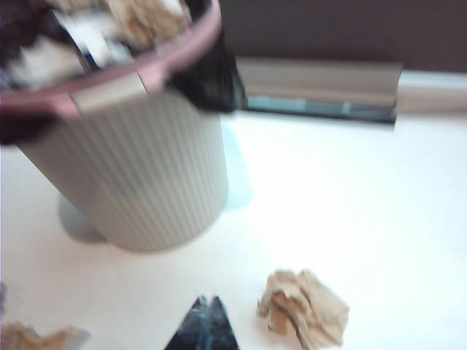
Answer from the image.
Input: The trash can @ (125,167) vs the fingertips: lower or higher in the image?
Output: higher
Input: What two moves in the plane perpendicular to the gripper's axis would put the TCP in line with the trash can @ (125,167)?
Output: left 94 millimetres, down 66 millimetres
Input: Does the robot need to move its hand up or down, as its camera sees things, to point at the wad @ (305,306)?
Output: down
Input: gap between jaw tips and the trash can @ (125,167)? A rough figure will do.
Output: 221 millimetres
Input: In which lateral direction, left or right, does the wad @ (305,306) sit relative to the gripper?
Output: right
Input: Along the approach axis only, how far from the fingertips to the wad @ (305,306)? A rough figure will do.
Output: 141 millimetres
